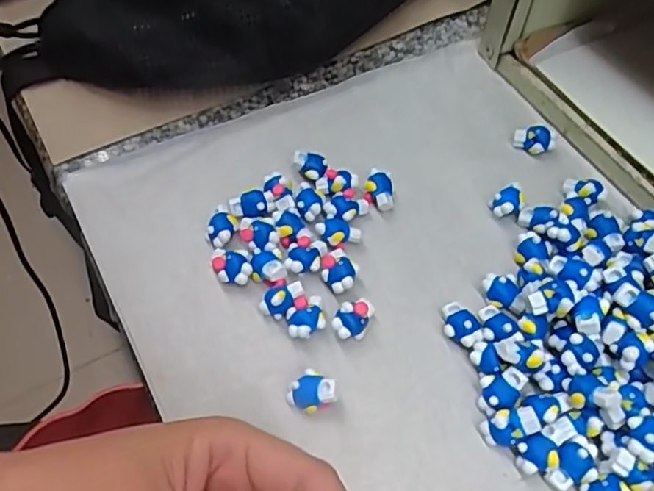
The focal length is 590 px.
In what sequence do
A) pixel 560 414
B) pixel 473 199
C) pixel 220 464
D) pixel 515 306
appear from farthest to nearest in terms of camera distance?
pixel 473 199 → pixel 515 306 → pixel 560 414 → pixel 220 464

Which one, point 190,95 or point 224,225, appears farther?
point 190,95

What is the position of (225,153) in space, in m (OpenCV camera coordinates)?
(-0.055, -0.049, 0.316)

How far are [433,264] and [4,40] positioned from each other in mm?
277

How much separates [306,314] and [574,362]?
0.368 ft

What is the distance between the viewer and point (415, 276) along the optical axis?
0.930 ft

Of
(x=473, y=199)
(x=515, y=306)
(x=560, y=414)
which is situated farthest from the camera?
(x=473, y=199)

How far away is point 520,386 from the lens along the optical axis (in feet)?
0.79

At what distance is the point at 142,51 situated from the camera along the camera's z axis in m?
0.33

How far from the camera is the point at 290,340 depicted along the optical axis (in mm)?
260

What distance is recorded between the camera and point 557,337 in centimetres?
25.9

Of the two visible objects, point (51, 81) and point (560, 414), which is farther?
point (51, 81)

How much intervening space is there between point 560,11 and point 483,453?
253 mm

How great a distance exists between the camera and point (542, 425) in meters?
0.23

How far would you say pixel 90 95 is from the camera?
339mm

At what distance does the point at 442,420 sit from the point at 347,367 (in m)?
0.04

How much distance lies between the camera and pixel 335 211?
0.29 metres

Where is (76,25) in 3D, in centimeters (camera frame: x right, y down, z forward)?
(-14.5, -12.8, 34.2)

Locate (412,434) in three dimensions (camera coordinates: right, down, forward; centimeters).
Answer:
(3.4, 7.6, 23.7)

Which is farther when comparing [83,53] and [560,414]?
[83,53]

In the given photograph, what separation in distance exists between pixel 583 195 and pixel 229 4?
0.21 metres

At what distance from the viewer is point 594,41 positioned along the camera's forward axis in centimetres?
35.4

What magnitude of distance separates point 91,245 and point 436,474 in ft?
0.63
